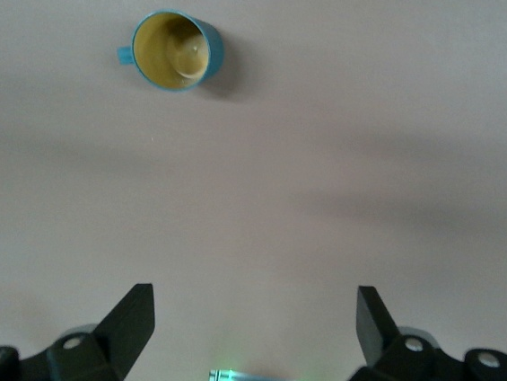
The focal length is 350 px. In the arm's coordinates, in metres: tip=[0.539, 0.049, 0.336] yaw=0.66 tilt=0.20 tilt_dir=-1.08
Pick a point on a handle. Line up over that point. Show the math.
Handle: at (123, 52)
Where the gripper would land: (279, 136)
Gap right in the image ≈ -0.165 m
Gap up in the image ≈ 0.110 m
Image right, in the arm's axes = (cos(yaw), sin(yaw)) = (cos(0.66), sin(0.66)) = (0.790, 0.613)
Image up, in the arm's axes = (-sin(yaw), cos(yaw)) = (-0.613, 0.790)
Move = gap right · image right + gap up · image up = -0.165 · (0.790, 0.613) + 0.110 · (-0.613, 0.790) = (-0.198, -0.014) m
Goal = tip + move = (0.539, 0.049) + (-0.198, -0.014) = (0.341, 0.035) m
Length of the move = √((-0.198)² + (-0.014)²) = 0.198 m
Lined up to begin with (within 0.02 m)? 0.198 ≥ 0.02, so no
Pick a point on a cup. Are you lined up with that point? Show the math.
Cup: at (175, 48)
Where the gripper would land: (279, 136)
Gap right in the image ≈ -0.133 m
Gap up in the image ≈ 0.114 m
Image right, in the arm's axes = (cos(yaw), sin(yaw)) = (cos(0.66), sin(0.66)) = (0.790, 0.613)
Image up, in the arm's axes = (-sin(yaw), cos(yaw)) = (-0.613, 0.790)
Move = gap right · image right + gap up · image up = -0.133 · (0.790, 0.613) + 0.114 · (-0.613, 0.790) = (-0.175, 0.009) m
Goal = tip + move = (0.539, 0.049) + (-0.175, 0.009) = (0.364, 0.058) m
Length of the move = √((-0.175)² + 0.009²) = 0.175 m
Lined up (within 0.02 m)? 0.175 ≥ 0.02, so no
